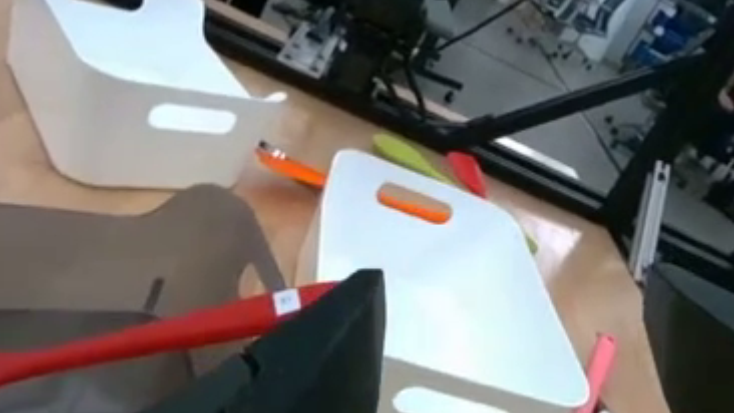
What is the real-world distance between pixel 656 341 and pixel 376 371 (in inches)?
1.72

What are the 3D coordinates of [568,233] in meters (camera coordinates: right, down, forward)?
(0.231, 0.031, 0.721)

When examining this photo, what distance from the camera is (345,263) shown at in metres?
0.47

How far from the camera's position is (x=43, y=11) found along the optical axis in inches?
17.29

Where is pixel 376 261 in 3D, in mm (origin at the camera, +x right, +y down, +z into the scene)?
(8, 40, 484)

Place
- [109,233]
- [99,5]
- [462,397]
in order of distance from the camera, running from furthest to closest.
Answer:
[99,5] → [109,233] → [462,397]

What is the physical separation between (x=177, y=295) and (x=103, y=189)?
0.12 m

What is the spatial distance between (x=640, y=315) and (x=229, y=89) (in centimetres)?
43.9

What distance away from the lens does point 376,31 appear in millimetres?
697

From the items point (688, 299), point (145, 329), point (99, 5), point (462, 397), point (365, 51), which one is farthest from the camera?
point (365, 51)

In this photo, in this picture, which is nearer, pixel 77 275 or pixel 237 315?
pixel 237 315

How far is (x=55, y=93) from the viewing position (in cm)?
42.1

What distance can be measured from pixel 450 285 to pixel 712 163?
552.9cm

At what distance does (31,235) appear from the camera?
1.023 ft

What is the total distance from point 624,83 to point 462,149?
201 millimetres

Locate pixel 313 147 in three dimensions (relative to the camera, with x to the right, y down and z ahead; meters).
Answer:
(-0.048, -0.057, 0.629)

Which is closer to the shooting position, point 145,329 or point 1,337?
point 145,329

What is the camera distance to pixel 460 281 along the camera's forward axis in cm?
47.8

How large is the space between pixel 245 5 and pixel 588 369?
829 mm

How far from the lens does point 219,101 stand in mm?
428

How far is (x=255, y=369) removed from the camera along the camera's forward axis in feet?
0.24

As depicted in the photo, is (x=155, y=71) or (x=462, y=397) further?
(x=155, y=71)

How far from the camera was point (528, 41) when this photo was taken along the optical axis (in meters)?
4.87
